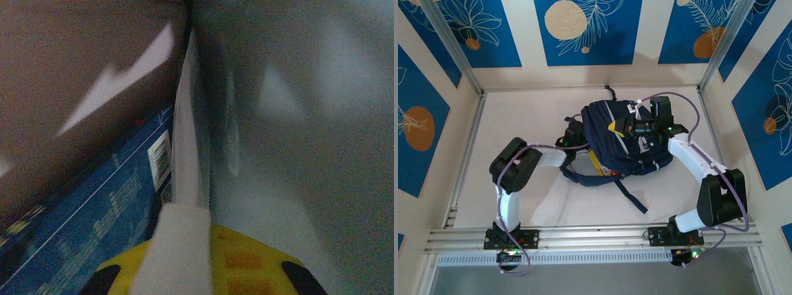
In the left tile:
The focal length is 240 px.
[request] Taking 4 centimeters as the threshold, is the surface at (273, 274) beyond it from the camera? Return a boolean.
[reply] true
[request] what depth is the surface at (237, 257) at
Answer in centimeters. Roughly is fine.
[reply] 7 centimeters
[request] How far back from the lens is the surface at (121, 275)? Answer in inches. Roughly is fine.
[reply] 2 inches
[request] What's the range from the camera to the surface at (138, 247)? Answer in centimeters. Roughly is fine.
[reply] 7 centimeters
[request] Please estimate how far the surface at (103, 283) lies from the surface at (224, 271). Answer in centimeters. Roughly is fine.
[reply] 3 centimeters
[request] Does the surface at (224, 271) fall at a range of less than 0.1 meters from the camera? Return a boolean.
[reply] true
